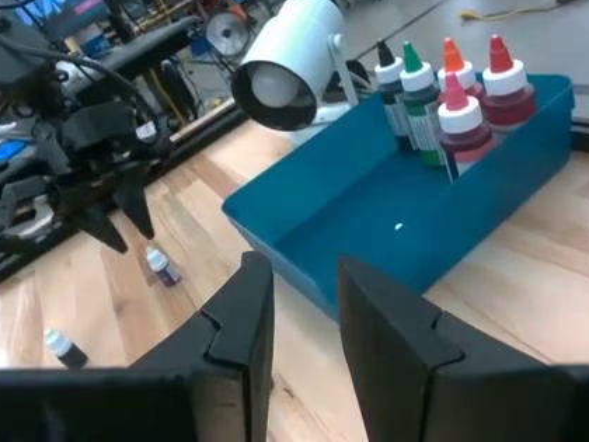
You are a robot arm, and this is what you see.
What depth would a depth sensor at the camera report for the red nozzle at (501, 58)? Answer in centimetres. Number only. 32.2
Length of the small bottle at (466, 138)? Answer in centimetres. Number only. 6.5
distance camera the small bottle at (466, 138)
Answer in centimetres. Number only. 31.4
